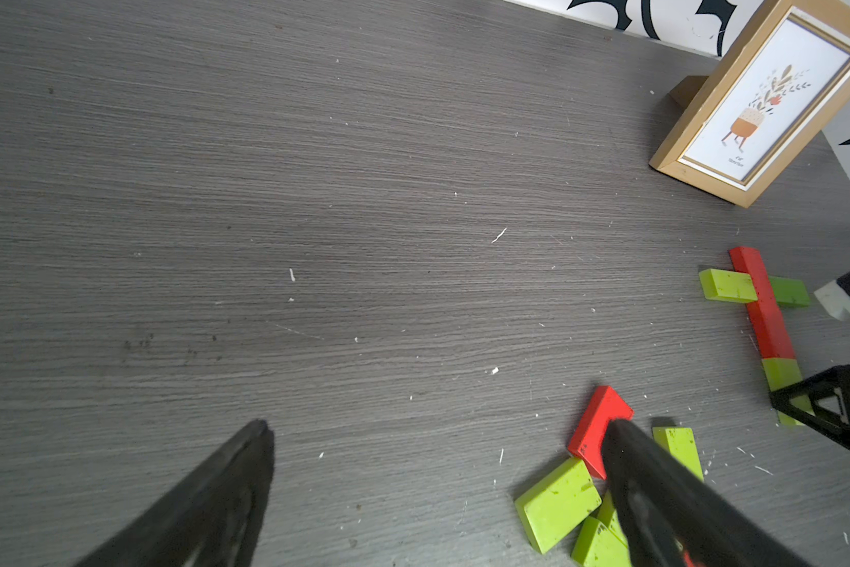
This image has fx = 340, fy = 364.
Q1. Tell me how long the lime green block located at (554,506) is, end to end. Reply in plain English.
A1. That's around 0.061 metres.

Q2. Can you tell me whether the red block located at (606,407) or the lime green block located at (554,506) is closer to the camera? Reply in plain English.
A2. I'd say the lime green block.

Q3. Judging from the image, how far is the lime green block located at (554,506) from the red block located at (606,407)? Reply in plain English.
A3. About 0.083 metres.

